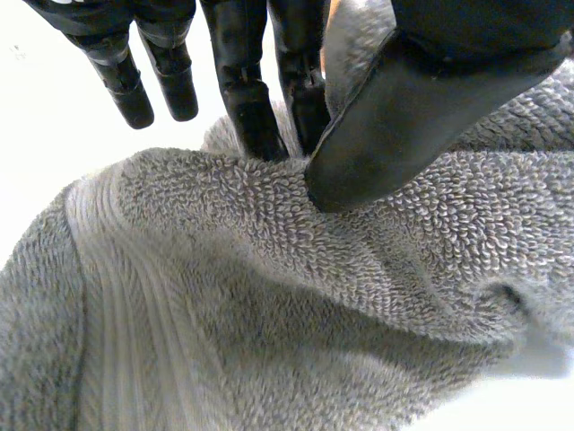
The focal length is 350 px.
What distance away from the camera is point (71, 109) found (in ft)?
1.735

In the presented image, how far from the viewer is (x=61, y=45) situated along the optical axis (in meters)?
0.611

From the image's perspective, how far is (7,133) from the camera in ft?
1.410

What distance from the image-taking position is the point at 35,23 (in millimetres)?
572

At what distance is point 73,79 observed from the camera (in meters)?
0.641

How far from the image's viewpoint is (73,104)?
0.550 m

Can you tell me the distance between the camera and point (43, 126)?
459mm

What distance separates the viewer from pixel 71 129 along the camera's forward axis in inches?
17.44
